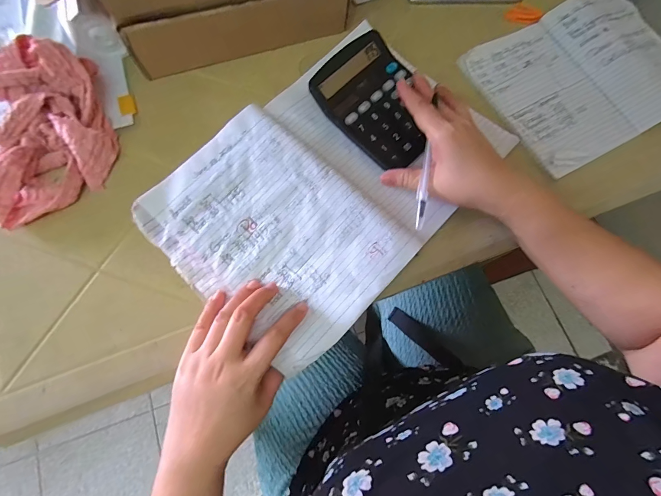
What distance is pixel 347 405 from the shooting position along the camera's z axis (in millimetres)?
440

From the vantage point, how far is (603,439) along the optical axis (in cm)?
19.8

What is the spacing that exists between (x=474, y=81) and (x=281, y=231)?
1.028 ft

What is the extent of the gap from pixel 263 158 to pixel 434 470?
317 millimetres

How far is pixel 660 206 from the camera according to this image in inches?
35.05

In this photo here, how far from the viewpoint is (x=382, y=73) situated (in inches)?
15.97

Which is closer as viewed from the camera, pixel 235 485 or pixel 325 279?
pixel 325 279

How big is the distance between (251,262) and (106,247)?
156 millimetres

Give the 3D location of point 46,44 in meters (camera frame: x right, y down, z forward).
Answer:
(-0.297, -0.213, 0.361)

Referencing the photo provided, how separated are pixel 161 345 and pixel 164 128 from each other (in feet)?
0.82

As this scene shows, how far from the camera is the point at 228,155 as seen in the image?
1.235ft

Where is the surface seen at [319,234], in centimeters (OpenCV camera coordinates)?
(-1.2, -1.4, 36.1)

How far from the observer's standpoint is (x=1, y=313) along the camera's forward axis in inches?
13.38

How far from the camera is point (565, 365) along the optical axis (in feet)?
0.82

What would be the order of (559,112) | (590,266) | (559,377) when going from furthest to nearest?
(559,112) > (590,266) > (559,377)

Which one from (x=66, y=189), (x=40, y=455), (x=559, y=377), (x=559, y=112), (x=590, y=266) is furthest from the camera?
(x=40, y=455)

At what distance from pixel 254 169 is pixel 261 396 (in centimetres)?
23.1

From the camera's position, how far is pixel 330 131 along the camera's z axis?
1.321 ft

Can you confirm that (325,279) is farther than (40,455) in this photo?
No

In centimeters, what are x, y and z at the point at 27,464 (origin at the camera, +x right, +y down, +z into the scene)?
(-78.2, 55.9, 89.1)

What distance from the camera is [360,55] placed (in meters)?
0.40

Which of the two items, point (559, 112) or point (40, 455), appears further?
point (40, 455)

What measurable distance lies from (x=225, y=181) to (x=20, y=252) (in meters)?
0.22
